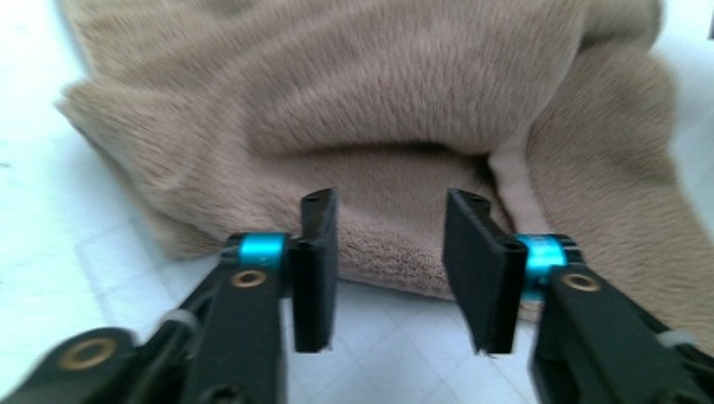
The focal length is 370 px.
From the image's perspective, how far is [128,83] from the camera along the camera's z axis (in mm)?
160

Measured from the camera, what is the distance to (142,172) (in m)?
0.117

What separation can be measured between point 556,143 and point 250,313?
0.168 meters

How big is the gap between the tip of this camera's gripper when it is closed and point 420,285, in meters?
0.031

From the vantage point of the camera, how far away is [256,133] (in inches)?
5.48

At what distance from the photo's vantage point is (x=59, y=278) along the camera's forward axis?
0.416 ft

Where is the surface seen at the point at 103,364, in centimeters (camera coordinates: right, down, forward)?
(-3.7, 2.4, 5.2)

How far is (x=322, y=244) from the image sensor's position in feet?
0.254

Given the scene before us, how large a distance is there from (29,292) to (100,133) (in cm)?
5.9

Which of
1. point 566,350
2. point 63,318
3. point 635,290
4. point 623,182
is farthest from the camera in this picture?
point 623,182

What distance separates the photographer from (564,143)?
17.5cm

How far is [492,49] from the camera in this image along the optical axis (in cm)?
12.7

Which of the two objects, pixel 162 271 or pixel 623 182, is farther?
pixel 623 182

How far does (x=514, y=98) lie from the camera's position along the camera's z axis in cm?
13.4

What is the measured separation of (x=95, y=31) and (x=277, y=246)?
7.32 inches

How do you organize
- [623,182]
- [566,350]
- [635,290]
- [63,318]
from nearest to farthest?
[566,350] → [63,318] → [635,290] → [623,182]

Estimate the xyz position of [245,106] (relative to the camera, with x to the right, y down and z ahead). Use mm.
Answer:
(-43, -36, 140)

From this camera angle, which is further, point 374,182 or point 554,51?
point 374,182

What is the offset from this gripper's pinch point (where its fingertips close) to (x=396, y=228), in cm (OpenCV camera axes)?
(0.5, 0.3, 2.5)

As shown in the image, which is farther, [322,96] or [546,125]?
[546,125]

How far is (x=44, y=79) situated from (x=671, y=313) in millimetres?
298

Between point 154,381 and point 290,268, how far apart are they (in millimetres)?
31

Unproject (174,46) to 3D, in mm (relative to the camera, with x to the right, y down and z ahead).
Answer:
(-85, -73, 170)

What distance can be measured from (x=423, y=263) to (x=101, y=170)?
13.9 cm

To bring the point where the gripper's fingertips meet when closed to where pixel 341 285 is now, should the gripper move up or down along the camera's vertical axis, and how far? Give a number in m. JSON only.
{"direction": "down", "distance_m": 0.024}

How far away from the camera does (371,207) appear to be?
14.8 cm

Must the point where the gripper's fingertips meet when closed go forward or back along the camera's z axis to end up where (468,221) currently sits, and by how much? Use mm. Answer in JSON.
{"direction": "back", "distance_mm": 25}
